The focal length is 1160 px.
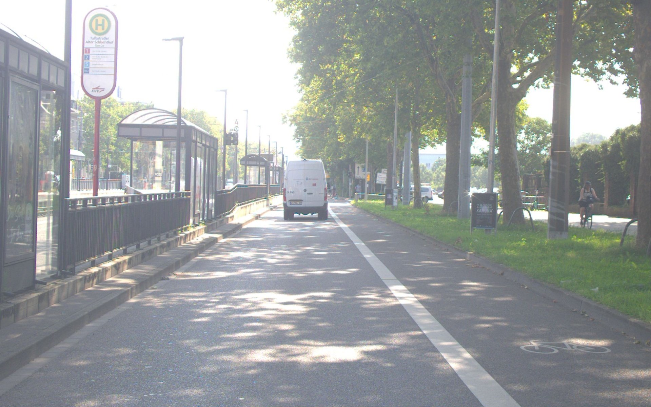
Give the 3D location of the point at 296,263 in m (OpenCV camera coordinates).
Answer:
(-0.50, 1.17, 21.49)

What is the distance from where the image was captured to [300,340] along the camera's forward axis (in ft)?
35.9

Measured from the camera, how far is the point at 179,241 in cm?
2365

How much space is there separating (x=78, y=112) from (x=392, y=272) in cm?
655

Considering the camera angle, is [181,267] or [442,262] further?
[442,262]

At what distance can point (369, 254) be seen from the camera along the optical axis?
24134 millimetres

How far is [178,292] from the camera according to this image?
15.7m

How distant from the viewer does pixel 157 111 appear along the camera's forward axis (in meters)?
30.3

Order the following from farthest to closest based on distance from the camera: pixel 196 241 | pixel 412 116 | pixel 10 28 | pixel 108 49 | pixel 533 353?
pixel 412 116 > pixel 196 241 > pixel 108 49 > pixel 10 28 > pixel 533 353

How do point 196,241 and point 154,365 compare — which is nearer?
point 154,365

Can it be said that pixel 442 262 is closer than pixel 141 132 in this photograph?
Yes

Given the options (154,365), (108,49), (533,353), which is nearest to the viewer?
(154,365)

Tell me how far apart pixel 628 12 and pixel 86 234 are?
90.0ft

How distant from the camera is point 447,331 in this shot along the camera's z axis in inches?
462

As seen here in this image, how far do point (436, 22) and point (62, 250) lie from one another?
36.8 m

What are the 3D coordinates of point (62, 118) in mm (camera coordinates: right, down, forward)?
(-3058, -944, 13623)

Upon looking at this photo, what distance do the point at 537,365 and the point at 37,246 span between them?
18.0ft

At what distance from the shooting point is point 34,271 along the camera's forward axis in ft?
39.7

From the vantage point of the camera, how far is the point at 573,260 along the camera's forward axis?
64.3 feet

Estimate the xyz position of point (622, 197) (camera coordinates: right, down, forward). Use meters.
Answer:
(15.14, -0.10, 58.75)

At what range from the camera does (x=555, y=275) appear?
54.4ft

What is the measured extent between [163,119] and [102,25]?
16.9m

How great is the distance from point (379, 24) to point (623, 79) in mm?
15767
